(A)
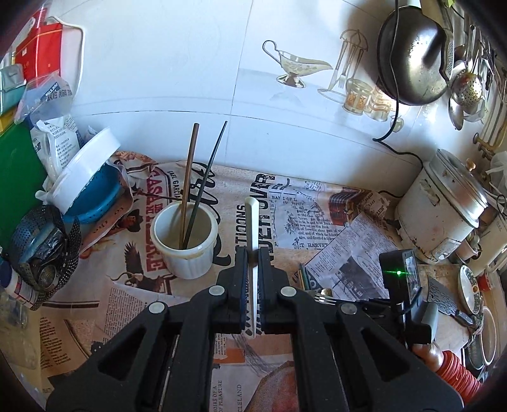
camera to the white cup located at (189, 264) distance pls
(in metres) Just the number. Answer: 0.243
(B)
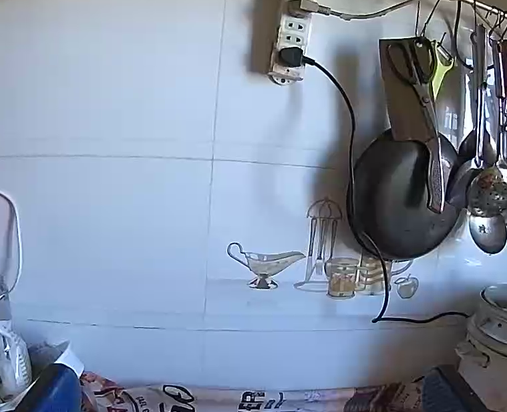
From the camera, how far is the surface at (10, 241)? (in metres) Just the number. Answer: 0.629
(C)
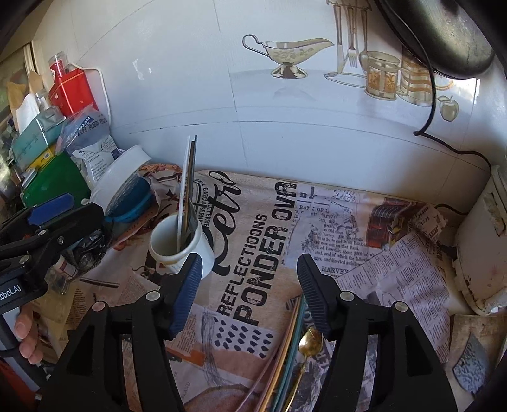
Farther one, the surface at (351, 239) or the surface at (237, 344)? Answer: surface at (351, 239)
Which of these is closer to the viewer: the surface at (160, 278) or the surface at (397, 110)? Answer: surface at (397, 110)
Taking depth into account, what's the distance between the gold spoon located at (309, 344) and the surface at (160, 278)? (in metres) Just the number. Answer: 0.286
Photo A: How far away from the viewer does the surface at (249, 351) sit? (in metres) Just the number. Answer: 0.221
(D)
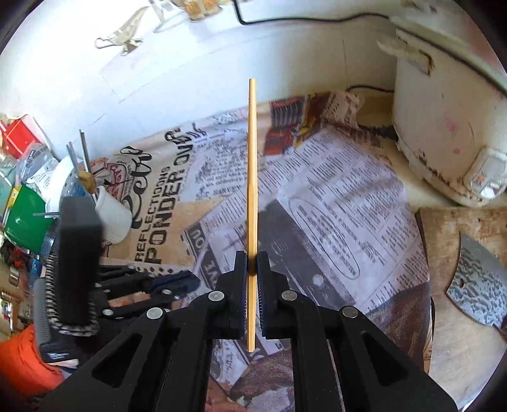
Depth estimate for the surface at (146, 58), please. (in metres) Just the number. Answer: 0.236
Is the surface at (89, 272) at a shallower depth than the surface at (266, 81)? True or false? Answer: True.
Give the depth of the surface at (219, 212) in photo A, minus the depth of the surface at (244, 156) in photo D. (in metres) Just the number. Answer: 0.065
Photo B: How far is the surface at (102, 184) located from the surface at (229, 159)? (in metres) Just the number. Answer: 0.213
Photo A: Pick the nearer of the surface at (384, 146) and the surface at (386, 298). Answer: surface at (386, 298)
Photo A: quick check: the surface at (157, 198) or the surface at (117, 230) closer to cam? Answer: surface at (117, 230)
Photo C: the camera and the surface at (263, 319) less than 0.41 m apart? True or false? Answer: True.
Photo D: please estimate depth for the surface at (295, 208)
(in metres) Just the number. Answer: 0.253
